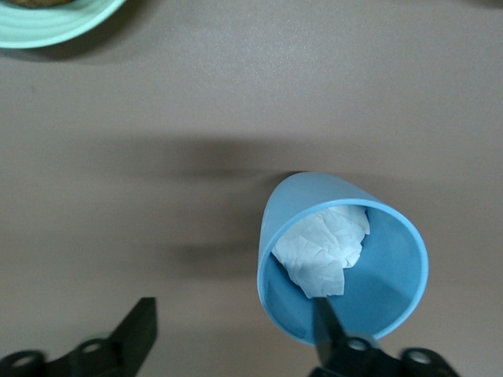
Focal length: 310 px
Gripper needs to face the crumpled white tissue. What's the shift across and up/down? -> 0.053 metres right / 0.025 metres up
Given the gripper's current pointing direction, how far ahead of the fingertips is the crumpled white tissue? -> 0.030 metres
